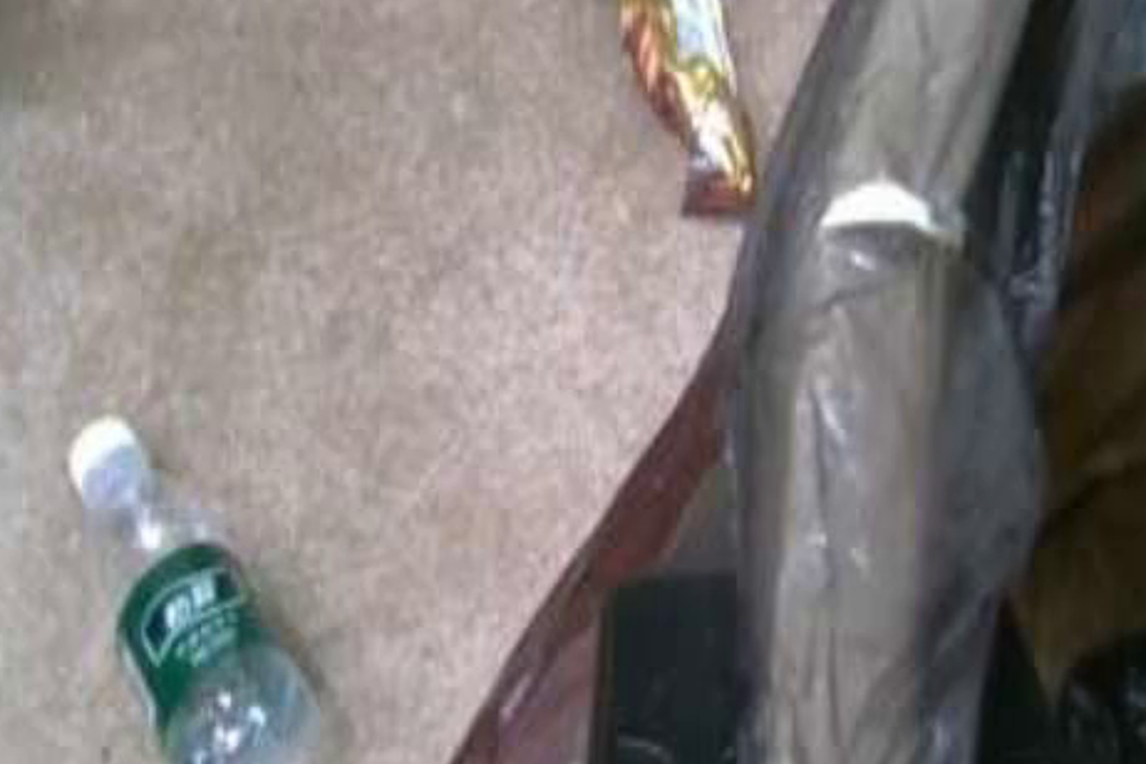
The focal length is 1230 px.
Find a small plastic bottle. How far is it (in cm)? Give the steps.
Location: (226, 695)
Endpoints: (125, 654), (248, 602)
Size in the image = √((248 - 125)² + (654 - 602)²) = 134 px
True size ≈ 5.6 cm
Distance from the camera = focal length × true size / size in the image = 1230 × 5.6 / 134 = 51.4 cm
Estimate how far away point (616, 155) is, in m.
0.717
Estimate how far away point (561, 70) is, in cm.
74.9
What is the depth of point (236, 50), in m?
0.770
